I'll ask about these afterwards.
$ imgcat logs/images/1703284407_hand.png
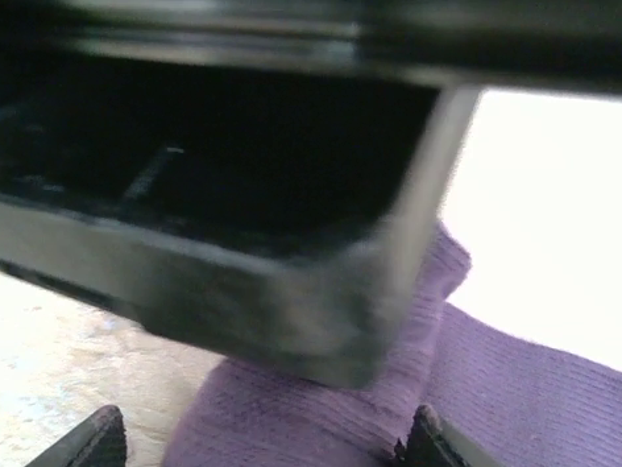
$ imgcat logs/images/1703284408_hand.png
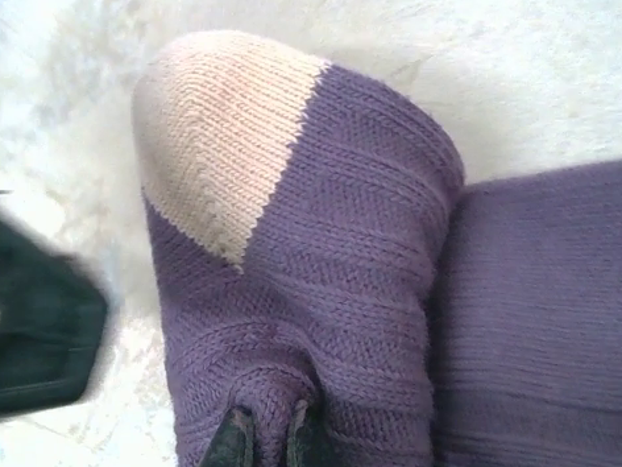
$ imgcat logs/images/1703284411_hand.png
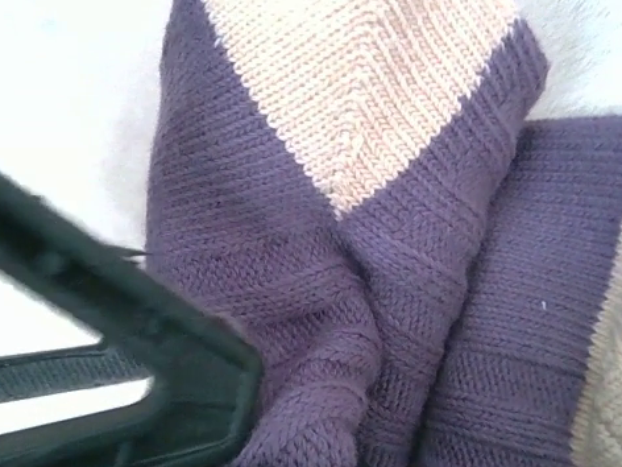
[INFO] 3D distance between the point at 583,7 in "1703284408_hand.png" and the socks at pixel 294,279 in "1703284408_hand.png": 9.5 cm
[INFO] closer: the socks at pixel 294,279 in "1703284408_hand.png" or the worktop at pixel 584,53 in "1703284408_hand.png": the socks
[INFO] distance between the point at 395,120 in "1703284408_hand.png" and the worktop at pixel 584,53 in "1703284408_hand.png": 5.7 cm
